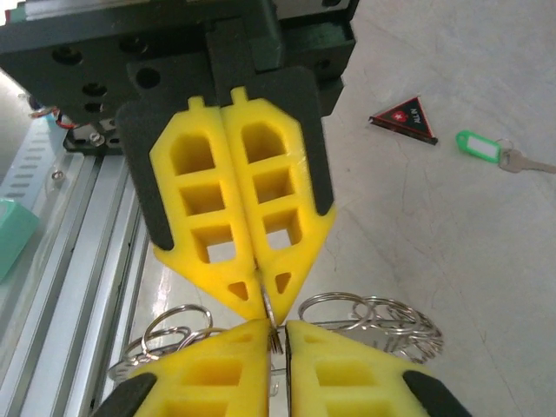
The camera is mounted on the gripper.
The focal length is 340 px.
In inches, how far is the green-tagged key from the fingertips along x, y and z, given camera axes x right, y down, z forward? Positive values mean it lies in that axis's positive direction from the fingertips. -> (7.4, -3.9, 9.1)
How far is the black triangular tag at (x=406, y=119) from the closed-fingertip point along each camera axis (x right, y down, z forward)? Report x, y, z in inches, measured from the fingertips. -> (5.2, -5.0, 9.9)
